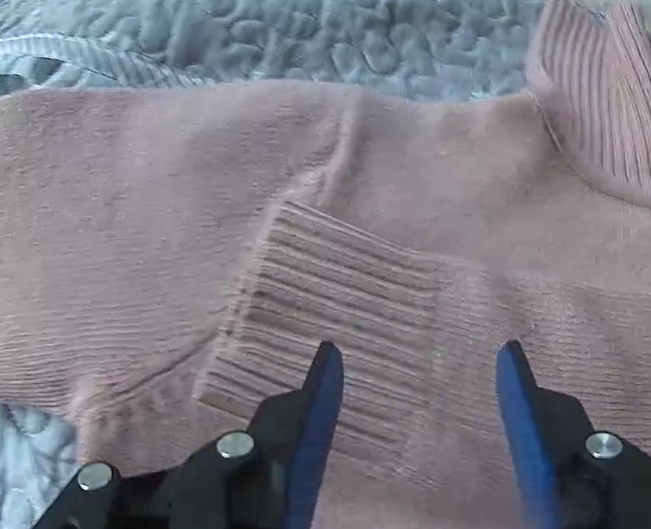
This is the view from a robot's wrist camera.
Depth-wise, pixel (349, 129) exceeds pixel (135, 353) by 0.048 meters.
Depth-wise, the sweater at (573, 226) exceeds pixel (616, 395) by 0.036 meters.
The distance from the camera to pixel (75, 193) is 0.193 meters.
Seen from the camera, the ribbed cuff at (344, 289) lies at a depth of 0.185 meters.
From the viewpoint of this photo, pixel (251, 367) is 0.172 meters away.
